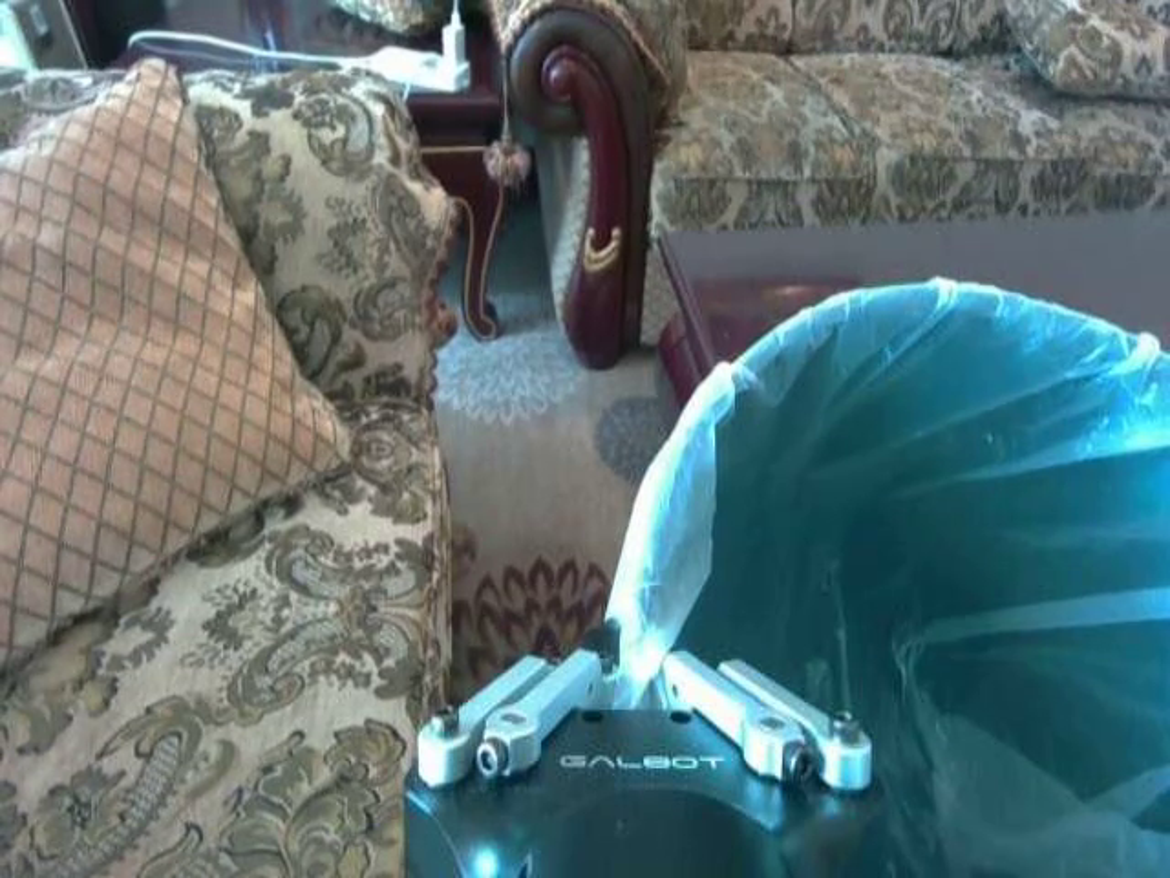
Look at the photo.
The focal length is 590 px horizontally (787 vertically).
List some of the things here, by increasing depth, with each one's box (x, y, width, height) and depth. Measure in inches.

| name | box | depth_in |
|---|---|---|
| floral cushion | [0, 402, 450, 476] | 20.1 |
| floral fabric sofa | [0, 71, 453, 805] | 20.2 |
| floral cushion | [0, 68, 124, 82] | 27.8 |
| floral cushion | [185, 71, 272, 331] | 28.6 |
| dark wooden coffee table | [658, 232, 199, 172] | 32.3 |
| white power strip | [128, 4, 344, 89] | 47.9 |
| wooden side table | [152, 0, 354, 340] | 49.5 |
| floral fabric sofa | [494, 0, 676, 366] | 49.6 |
| floral cushion | [653, 53, 517, 179] | 52.3 |
| patterned rug | [437, 203, 239, 498] | 52.3 |

